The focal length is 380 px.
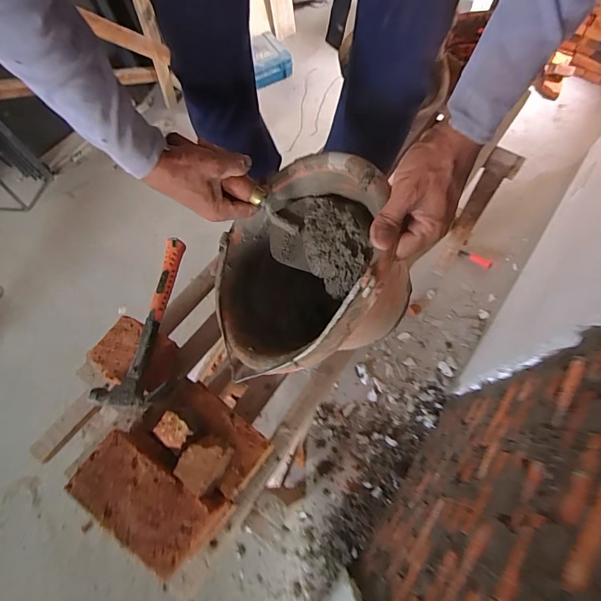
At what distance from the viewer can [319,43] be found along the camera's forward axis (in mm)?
2225

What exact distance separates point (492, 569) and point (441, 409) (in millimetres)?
921

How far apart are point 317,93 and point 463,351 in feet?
5.297

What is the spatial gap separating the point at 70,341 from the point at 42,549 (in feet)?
2.400

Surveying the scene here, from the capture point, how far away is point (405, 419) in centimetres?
144.9

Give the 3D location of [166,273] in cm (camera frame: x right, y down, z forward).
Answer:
(-23.9, -4.8, 67.7)

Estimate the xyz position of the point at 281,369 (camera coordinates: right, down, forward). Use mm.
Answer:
(-20, 70, 385)

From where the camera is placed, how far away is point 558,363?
814 millimetres

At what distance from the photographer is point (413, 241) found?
0.337 metres

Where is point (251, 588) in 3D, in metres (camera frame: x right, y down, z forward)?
(-0.157, 0.922, 1.215)

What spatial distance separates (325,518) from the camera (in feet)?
4.313

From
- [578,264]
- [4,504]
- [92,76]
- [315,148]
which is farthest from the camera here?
[315,148]

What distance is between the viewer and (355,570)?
119.6 centimetres

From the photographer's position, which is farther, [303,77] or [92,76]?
[303,77]

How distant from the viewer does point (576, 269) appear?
3.629ft

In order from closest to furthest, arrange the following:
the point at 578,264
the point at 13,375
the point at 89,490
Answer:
the point at 89,490, the point at 578,264, the point at 13,375

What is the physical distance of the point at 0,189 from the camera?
173.2 centimetres

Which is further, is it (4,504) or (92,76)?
(4,504)

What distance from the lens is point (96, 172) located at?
1906 mm

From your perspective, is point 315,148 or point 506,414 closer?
point 506,414

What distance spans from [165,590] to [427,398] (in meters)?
1.091

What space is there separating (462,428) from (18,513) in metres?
1.452

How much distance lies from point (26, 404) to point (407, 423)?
4.831 ft
